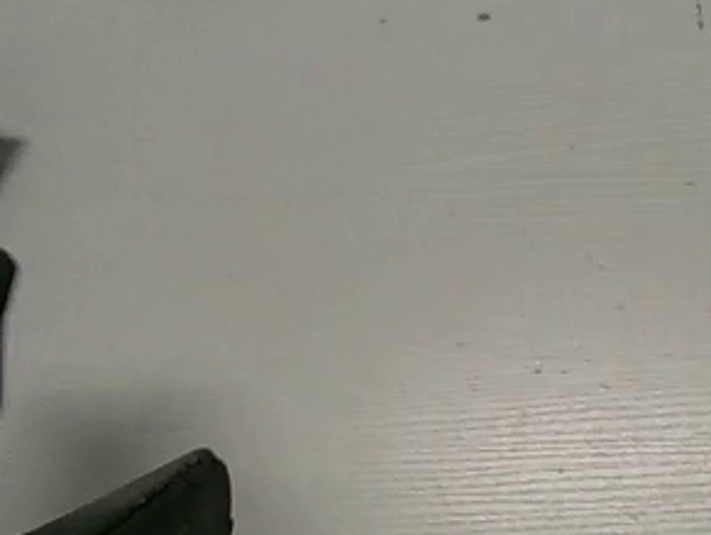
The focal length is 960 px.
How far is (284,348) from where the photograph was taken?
0.477 m

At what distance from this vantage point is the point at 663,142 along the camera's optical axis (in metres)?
0.451

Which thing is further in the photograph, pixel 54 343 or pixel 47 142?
pixel 47 142

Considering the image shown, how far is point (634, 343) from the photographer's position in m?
0.417

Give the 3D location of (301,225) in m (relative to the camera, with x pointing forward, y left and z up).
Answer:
(0.502, 0.026, 0.020)

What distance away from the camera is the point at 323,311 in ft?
1.568

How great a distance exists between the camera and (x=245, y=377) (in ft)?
1.568

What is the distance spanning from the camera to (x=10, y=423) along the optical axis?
51.4 cm

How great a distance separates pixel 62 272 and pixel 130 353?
0.067m

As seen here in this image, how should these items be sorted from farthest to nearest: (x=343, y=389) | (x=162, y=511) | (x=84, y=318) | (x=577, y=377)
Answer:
1. (x=84, y=318)
2. (x=343, y=389)
3. (x=577, y=377)
4. (x=162, y=511)

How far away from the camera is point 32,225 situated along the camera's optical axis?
0.560 m

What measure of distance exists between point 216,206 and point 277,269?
5.4 cm

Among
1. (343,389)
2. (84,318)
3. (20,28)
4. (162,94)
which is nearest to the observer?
(343,389)

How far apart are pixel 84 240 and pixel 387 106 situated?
177 millimetres

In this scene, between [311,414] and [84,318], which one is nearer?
[311,414]

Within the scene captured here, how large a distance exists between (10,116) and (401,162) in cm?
24.2

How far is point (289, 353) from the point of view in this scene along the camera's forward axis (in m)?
0.475

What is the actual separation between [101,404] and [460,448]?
0.616 ft

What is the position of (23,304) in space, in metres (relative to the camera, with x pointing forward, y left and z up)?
(0.541, 0.172, -0.021)

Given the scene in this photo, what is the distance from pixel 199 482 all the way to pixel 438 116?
38.1 centimetres

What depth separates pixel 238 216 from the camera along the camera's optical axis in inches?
20.38

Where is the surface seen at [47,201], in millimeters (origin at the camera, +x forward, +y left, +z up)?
(564, 165, 34)

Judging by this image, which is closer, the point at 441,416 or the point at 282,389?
the point at 441,416
